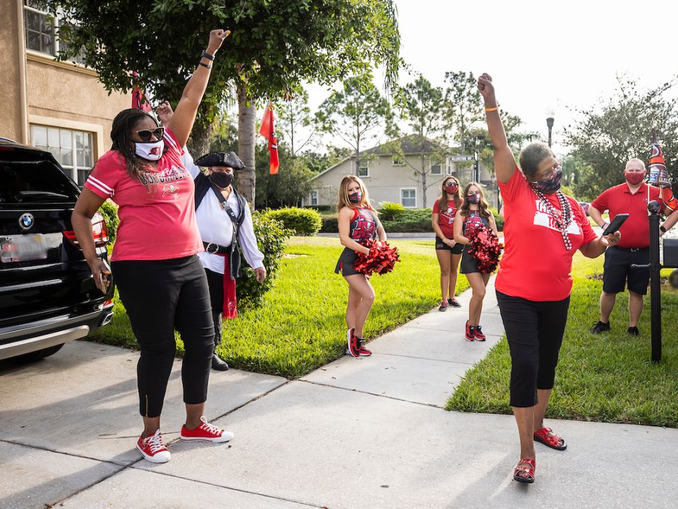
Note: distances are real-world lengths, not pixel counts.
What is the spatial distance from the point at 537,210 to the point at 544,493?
60.6 inches

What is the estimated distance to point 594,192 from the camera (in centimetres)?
1596

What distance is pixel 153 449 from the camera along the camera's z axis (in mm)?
3771

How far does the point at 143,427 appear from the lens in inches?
170

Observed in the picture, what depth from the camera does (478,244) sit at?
7.03 metres

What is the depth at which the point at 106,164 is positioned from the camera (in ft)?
11.7

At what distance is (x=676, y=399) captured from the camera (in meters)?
4.75

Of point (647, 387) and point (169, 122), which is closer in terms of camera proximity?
point (169, 122)

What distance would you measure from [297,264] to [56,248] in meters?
8.48

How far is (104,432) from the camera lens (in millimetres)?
4198

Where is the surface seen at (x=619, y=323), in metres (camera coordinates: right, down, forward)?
(3.41, 0.84, 7.67)

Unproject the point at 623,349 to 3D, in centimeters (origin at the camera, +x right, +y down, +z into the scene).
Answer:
(285, 95, 630)

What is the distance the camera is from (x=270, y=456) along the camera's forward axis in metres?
3.86

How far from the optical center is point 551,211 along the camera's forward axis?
3608 mm

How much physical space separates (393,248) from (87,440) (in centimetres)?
371

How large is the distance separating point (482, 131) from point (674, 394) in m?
39.5

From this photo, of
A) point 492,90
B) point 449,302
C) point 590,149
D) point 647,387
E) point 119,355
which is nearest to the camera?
point 492,90

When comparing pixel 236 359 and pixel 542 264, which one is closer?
pixel 542 264

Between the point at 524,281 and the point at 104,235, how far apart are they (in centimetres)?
327

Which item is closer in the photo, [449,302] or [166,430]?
[166,430]

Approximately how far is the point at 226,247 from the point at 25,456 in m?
2.12

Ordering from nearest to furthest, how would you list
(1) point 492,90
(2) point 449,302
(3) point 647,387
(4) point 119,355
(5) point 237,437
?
1. (1) point 492,90
2. (5) point 237,437
3. (3) point 647,387
4. (4) point 119,355
5. (2) point 449,302

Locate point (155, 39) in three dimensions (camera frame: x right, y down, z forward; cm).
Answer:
(-173, -201, 594)
